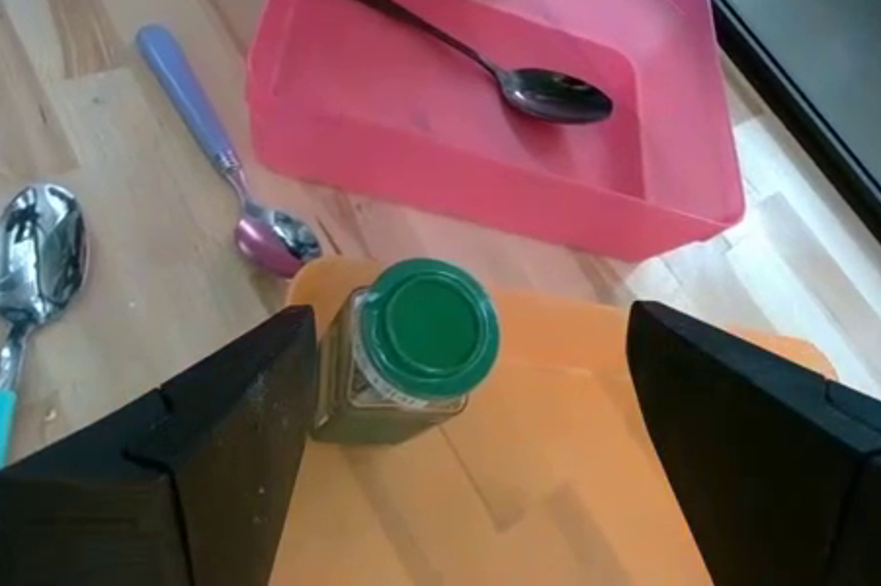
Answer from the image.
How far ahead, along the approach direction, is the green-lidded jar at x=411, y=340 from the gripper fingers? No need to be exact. The green-lidded jar at x=411, y=340: 0.07 m.
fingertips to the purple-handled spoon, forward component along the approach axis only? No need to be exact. Roughly 0.17 m ahead of the tips.
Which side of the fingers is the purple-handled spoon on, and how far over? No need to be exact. That's 0.08 m left.
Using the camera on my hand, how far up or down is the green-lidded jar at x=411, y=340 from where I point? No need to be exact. Move 0.04 m down.
